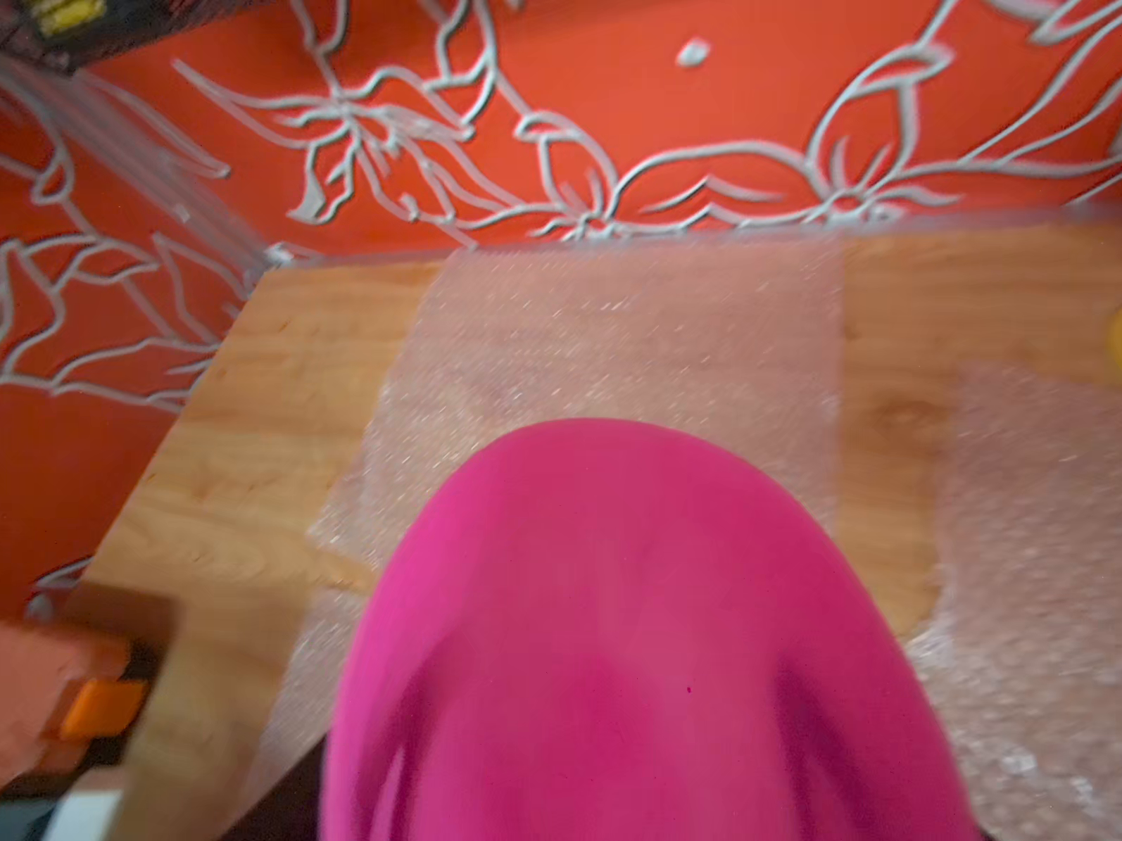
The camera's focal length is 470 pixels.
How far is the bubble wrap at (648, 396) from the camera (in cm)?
41.8
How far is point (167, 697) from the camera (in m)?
0.391
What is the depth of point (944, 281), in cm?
35.2
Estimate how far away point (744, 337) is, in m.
0.383
